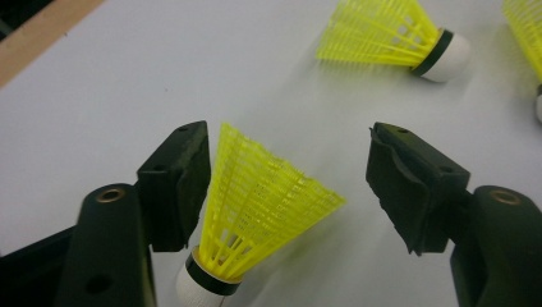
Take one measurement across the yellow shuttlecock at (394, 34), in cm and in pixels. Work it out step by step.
True size ≈ 7.8 cm
Edge pixels: (329, 22), (469, 49)
Size in the image = √((469 - 329)² + (49 - 22)²) = 143 px
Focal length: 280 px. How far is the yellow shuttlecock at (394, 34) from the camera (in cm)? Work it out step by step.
Distance from the camera = focal length · true size / size in the image = 280 · 7.8 / 143 = 15.3 cm
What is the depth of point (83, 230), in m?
0.061
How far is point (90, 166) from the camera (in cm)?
17.9
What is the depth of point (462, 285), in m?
0.064
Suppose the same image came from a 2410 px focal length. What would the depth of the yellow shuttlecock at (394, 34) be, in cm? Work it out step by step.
Distance from the camera = focal length · true size / size in the image = 2410 · 7.8 / 143 = 131.5 cm
